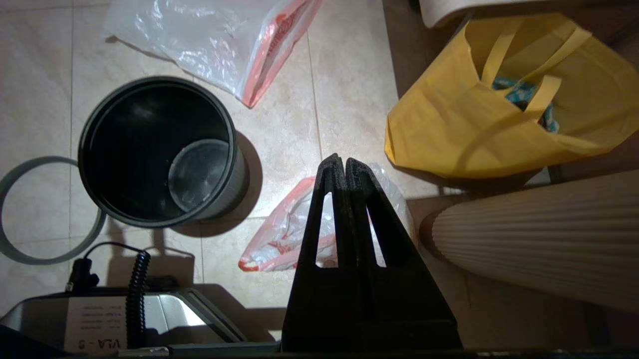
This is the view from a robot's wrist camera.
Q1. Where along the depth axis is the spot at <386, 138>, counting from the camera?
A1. Somewhere near 80.2 centimeters.

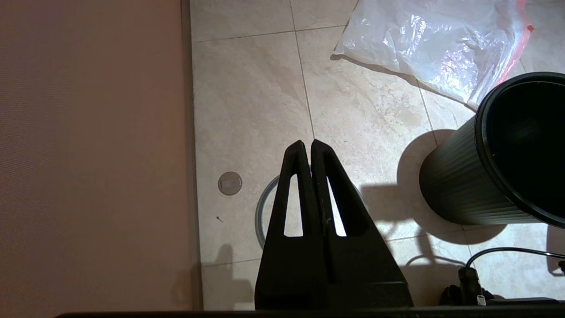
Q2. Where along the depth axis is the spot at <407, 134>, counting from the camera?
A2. Somewhere near 74.2 centimeters.

